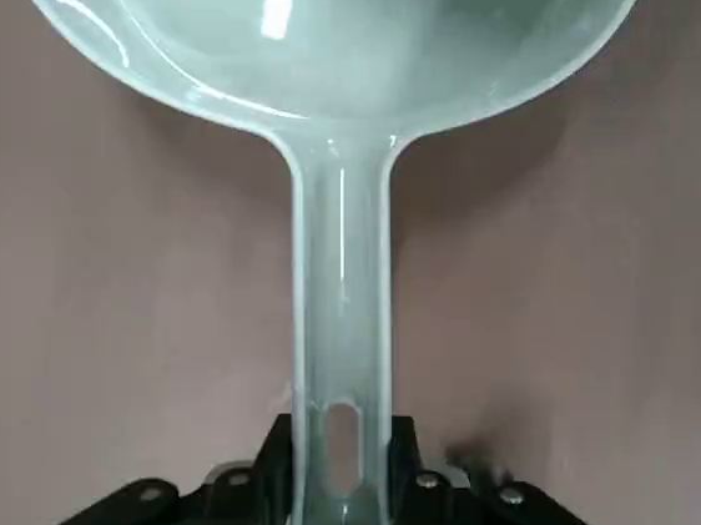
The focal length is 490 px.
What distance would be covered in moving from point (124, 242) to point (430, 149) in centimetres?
14.6

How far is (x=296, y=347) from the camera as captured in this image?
146mm

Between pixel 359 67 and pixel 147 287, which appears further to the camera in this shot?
pixel 147 287

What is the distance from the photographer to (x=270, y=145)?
0.22m

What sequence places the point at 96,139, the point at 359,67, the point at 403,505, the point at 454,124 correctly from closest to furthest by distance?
1. the point at 403,505
2. the point at 454,124
3. the point at 359,67
4. the point at 96,139

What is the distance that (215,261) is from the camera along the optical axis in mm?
225

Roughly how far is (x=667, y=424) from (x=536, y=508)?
0.19m

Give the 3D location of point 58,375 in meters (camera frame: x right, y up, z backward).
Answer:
(-0.137, -0.053, -0.229)

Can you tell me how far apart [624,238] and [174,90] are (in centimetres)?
20.6

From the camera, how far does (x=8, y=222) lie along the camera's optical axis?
0.732ft

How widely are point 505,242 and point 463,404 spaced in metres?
0.08

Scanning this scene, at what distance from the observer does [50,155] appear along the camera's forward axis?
221mm

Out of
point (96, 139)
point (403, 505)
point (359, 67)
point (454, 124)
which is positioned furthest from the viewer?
point (96, 139)

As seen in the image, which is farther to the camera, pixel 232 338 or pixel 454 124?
pixel 232 338

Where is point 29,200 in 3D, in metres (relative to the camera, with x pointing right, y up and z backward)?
(-0.143, 0.028, -0.222)

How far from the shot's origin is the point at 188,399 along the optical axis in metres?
0.23

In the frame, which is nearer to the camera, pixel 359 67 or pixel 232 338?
pixel 359 67

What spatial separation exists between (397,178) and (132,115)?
4.74 inches

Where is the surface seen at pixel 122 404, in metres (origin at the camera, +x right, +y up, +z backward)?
(-0.108, -0.068, -0.230)

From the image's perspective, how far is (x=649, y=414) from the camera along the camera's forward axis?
23.5cm

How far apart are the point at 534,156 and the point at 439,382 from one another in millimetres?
116

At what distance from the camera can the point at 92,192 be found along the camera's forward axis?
22.2cm

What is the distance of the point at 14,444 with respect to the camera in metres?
0.23
